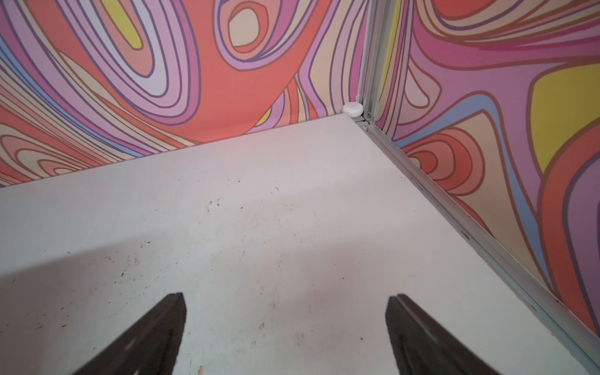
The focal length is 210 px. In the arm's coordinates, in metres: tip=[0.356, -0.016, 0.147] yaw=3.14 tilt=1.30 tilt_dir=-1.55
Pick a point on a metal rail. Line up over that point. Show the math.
Metal rail: at (487, 237)
Where the gripper would land: (302, 370)
Gap right in the picture ≈ 0.246 m
Gap up in the picture ≈ 0.127 m
Picture right, in the arm's axes = (cos(yaw), sin(yaw)) = (cos(3.14), sin(3.14)) = (-1.000, 0.002)
Picture up, in the arm's axes = (-sin(yaw), cos(yaw)) = (-0.002, -1.000)
Move = gap right × picture right + gap up × picture up = 0.246 × (-1.000, 0.002) + 0.127 × (-0.002, -1.000) = (-0.246, -0.127) m
New position = tip + move = (0.356, -0.016) + (-0.246, -0.127) = (0.110, -0.143) m
Distance to move = √((-0.246)² + (-0.127)²) = 0.277 m
Lined up already (within 0.02 m)? 0.277 ≥ 0.02, so no
